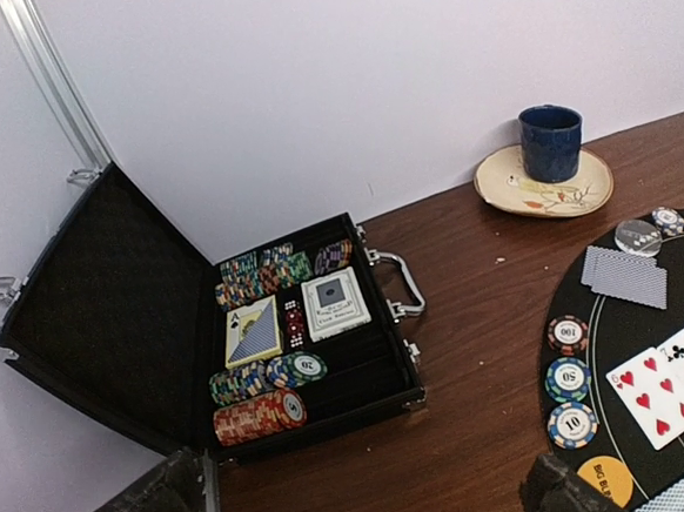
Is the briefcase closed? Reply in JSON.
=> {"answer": "no"}
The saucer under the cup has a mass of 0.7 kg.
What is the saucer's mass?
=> The saucer's mass is 0.7 kg.
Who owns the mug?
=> I can't tell from the photo who owns the mug.
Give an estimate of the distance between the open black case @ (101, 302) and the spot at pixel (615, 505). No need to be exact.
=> 37 cm
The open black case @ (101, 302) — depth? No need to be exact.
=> 31 cm
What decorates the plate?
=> A painted plant design
